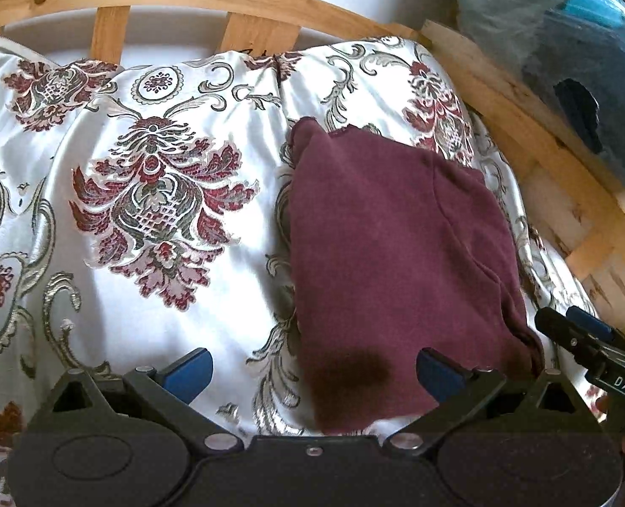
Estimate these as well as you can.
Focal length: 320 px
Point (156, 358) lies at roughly 7 in from the camera.
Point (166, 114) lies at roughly 11 in from the camera.
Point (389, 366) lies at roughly 8 in from the camera.
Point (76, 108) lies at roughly 10 in from the camera.
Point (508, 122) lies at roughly 17 in from the camera.
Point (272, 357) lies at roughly 8 in from the camera.
